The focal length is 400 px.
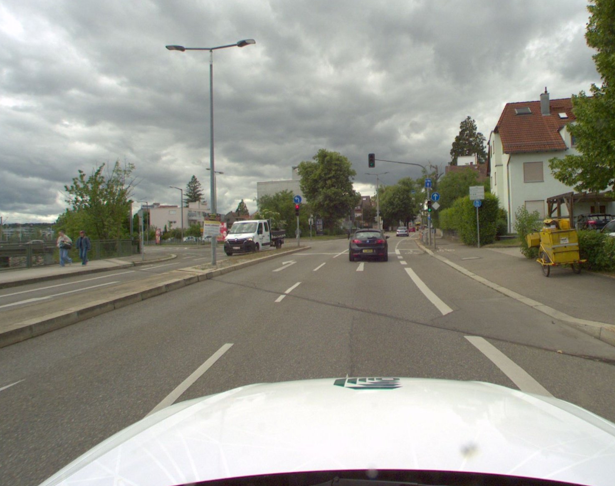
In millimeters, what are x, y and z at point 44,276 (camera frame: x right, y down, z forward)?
(-9578, 1191, 16515)

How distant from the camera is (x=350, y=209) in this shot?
2869 inches

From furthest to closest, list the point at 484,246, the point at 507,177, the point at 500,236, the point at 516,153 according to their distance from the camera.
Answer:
the point at 507,177
the point at 516,153
the point at 500,236
the point at 484,246

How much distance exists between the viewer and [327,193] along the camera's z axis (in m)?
65.5

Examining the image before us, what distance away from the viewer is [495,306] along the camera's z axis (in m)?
7.39

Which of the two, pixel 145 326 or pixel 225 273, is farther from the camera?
pixel 225 273

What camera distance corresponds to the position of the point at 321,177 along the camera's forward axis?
220ft

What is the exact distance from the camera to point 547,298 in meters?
7.56

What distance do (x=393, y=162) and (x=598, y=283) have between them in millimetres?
20612

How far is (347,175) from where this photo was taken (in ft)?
227

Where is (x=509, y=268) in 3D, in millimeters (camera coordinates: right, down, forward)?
(6471, 809, 12148)

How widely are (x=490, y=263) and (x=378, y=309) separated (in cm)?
835

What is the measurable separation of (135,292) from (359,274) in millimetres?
6547

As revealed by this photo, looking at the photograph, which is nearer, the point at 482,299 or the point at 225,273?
the point at 482,299

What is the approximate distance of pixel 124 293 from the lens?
9.16 metres

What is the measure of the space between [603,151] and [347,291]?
654 centimetres

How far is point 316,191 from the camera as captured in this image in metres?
69.6

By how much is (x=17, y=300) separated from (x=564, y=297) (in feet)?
42.5

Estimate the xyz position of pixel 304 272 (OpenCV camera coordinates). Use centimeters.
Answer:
(-3, 99, 1388)

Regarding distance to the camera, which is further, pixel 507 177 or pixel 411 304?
pixel 507 177

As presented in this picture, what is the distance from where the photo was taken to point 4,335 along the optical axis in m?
5.98

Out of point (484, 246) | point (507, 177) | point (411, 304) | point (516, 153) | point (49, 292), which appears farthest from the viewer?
point (507, 177)

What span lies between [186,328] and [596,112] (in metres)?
9.17
